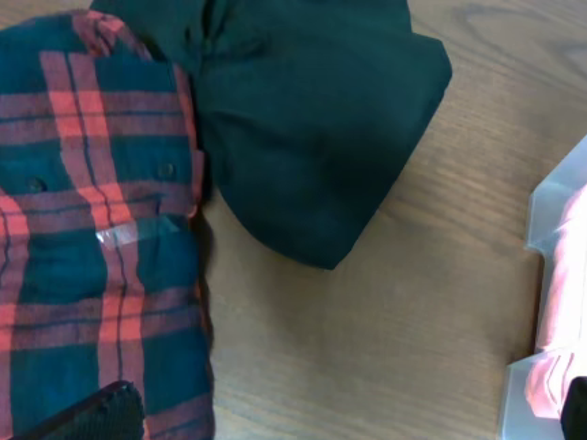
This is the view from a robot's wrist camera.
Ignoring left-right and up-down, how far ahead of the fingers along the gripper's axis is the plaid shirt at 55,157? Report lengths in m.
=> approximately 0.193 meters
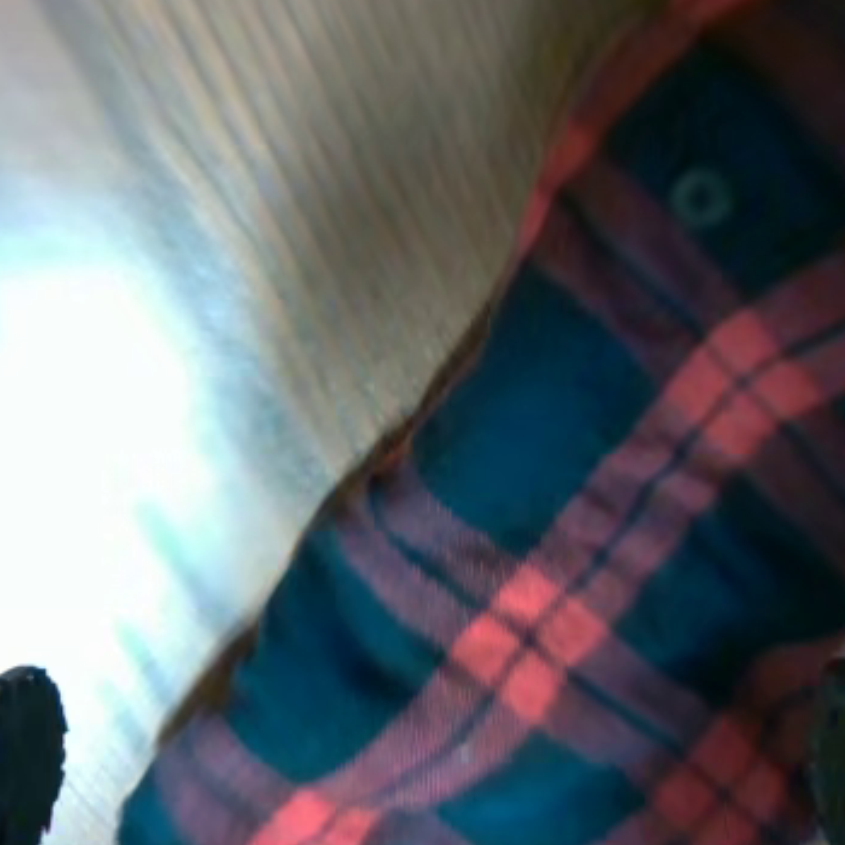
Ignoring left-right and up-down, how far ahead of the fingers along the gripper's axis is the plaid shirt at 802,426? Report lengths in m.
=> approximately 0.089 meters
